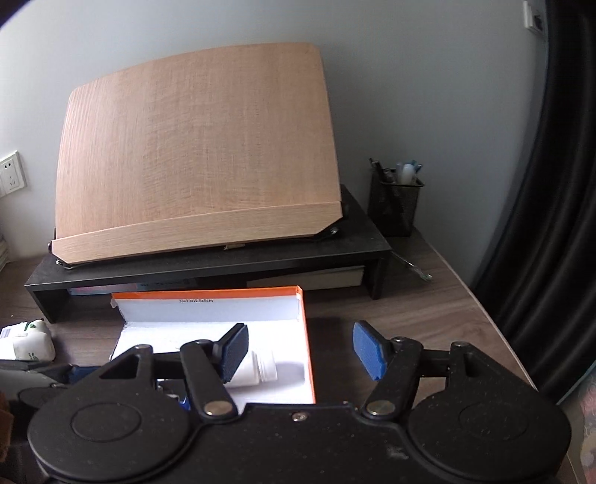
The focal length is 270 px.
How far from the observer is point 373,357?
101 mm

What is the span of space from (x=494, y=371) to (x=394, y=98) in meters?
0.458

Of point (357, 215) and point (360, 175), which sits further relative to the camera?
point (360, 175)

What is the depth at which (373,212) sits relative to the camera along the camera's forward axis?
45.6 centimetres

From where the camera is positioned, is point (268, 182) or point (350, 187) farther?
point (350, 187)

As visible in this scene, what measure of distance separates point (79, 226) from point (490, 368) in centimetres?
41.3

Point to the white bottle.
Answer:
(257, 369)

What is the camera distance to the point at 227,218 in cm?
28.6

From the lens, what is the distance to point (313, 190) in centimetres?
31.2

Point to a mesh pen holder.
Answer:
[395,205]

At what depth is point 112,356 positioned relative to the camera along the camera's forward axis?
0.260 m

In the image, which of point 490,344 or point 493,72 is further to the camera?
point 493,72

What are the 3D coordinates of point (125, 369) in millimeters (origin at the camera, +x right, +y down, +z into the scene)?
(-57, 36, 73)

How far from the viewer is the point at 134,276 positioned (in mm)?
264

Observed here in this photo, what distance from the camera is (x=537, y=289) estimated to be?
1.482ft

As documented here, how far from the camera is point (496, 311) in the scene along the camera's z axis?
0.626 m

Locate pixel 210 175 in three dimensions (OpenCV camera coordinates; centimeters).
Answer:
(-10.2, -9.7, 29.6)

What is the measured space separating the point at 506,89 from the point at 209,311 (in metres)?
0.687

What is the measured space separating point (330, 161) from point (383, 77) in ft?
0.702
